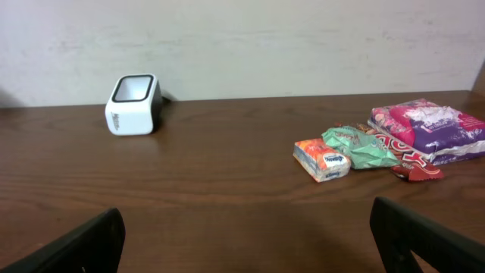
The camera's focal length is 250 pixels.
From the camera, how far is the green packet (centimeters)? Approximately 35.2 cm.
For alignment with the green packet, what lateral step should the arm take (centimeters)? 17.0 cm right.
